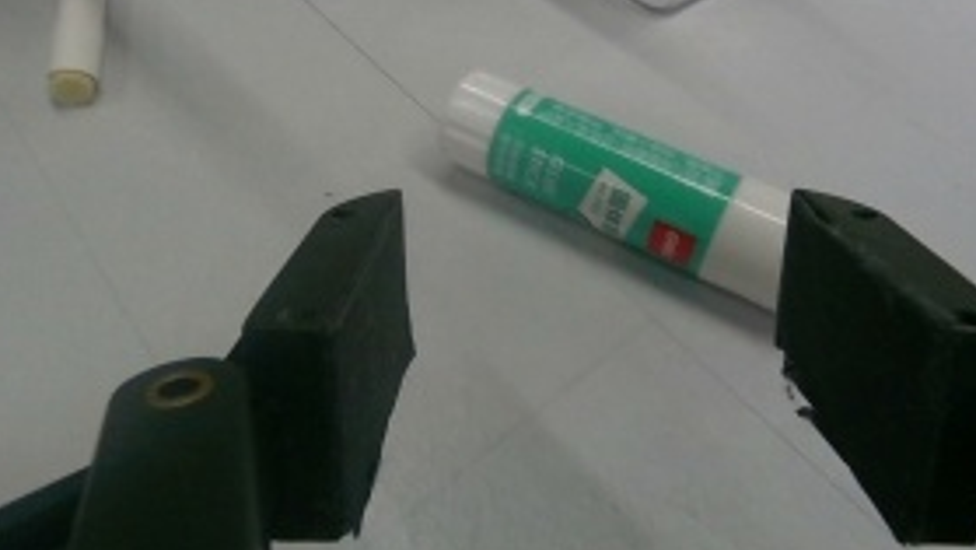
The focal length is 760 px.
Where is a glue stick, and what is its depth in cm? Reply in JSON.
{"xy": [694, 215], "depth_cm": 16.6}
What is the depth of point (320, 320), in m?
0.071
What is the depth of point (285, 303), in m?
0.074
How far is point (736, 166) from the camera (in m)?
0.208
